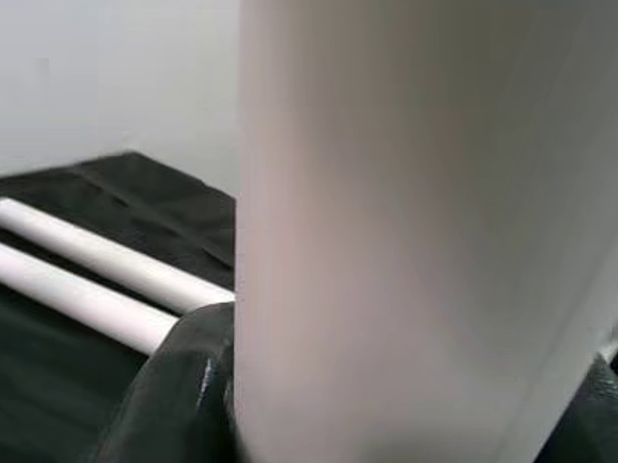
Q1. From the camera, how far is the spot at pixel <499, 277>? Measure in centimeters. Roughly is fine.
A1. Estimated at 5 cm.

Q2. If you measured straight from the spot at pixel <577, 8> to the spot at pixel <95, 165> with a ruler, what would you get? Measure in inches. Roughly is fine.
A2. Roughly 33 in.

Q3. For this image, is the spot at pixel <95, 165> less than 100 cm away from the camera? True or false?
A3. True

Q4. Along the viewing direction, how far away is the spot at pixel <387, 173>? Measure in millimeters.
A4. About 50 mm.

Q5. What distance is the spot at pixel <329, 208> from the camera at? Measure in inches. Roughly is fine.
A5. Approximately 2 in.

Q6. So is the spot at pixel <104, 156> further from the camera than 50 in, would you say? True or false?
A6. False

